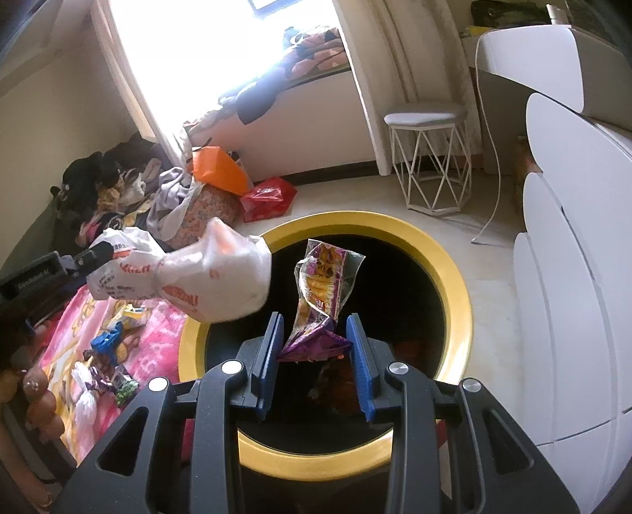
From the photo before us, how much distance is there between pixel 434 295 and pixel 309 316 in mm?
141

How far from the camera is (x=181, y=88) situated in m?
1.52

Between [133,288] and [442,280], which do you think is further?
[442,280]

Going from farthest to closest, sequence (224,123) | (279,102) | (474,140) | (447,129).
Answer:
(224,123), (279,102), (474,140), (447,129)

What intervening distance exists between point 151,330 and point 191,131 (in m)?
1.79

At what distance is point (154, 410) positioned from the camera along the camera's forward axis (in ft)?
0.17

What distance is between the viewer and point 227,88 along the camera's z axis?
1301 millimetres

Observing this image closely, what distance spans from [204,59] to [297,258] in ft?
6.52

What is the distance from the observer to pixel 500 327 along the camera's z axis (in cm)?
56.4

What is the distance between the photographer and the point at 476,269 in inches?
28.84

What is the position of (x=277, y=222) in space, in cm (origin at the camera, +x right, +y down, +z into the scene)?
(-22.0, -19.6, 141.1)

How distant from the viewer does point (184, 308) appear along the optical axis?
0.463 feet

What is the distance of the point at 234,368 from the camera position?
0.249 feet

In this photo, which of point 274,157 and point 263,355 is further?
point 274,157

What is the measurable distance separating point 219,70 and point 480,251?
201.8 centimetres

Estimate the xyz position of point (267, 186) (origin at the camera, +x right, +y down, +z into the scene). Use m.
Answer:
(-0.312, -0.450, 1.532)

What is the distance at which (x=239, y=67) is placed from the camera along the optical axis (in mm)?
1329

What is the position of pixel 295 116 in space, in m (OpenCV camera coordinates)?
(-0.120, -0.815, 1.272)

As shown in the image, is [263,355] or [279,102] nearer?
[263,355]

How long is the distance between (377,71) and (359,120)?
1.205 ft

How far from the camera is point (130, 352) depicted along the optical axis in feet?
0.94

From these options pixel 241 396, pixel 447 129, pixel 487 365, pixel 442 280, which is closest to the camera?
pixel 241 396

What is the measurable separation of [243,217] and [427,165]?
1.19 metres
